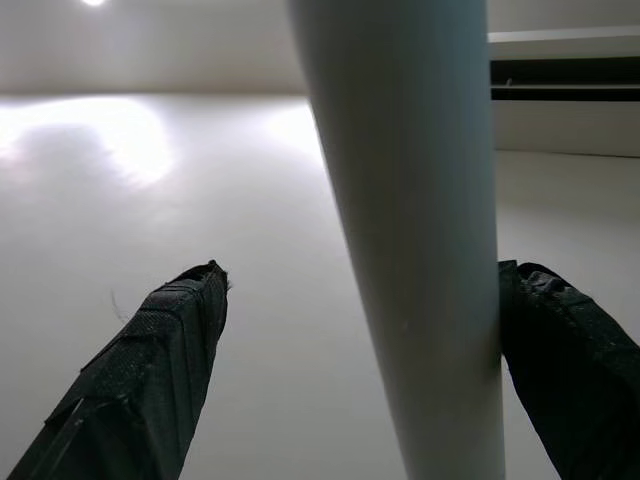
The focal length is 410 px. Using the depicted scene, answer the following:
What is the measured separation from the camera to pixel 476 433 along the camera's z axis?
9.3cm

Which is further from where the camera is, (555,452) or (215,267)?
(215,267)

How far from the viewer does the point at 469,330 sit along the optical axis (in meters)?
0.081

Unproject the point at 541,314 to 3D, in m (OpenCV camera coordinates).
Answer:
(0.041, 0.015, 0.075)

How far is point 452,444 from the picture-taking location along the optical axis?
93mm

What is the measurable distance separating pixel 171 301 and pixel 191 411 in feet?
0.072

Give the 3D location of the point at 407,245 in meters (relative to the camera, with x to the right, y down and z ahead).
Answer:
(0.015, 0.002, 0.070)

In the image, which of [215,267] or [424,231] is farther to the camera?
[215,267]

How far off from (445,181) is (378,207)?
0.038 ft

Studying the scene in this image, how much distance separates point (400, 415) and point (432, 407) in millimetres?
10

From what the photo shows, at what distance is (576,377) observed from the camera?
0.068m

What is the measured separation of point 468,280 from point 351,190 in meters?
0.029

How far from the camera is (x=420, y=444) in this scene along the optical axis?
0.095 metres

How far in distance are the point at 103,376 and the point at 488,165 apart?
7.3 cm

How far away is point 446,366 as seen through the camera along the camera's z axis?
8.3 cm

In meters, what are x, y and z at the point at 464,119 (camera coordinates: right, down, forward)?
(0.023, -0.018, 0.063)

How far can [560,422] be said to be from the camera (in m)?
0.072

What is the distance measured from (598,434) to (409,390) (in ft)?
0.115

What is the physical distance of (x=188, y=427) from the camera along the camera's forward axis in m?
0.076

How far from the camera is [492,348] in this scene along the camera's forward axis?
8.7 centimetres
